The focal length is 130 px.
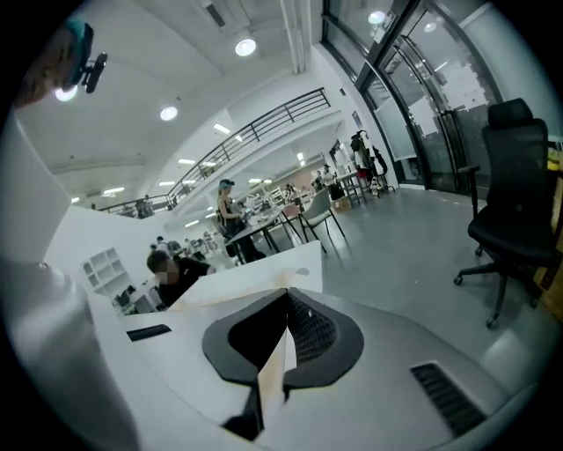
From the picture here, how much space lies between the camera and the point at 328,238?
2.280m

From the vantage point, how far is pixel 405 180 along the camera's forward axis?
8.723ft

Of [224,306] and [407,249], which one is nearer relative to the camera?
[224,306]

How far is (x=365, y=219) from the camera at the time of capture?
223.6 centimetres

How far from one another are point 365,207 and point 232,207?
8.978 ft

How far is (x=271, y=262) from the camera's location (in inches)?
18.30

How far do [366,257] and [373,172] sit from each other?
240.7cm

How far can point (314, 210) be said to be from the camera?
1689 millimetres

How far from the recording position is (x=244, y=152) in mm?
4057

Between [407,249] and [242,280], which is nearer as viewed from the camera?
[242,280]

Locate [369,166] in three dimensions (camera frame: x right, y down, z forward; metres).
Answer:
(1.935, -1.396, 2.730)

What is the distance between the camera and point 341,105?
2.998 meters

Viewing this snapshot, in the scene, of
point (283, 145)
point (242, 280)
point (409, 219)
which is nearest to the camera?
point (242, 280)

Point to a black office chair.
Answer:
(515, 194)

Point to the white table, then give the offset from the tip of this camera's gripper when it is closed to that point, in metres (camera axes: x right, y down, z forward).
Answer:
(254, 272), offset (-0.112, 0.117, 0.345)

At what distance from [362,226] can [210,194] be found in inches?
205.91

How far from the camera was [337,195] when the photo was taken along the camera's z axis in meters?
3.519

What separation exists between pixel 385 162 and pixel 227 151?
5.233 m

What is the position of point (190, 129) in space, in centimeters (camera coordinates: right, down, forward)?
(-403.6, -395.8, 406.8)
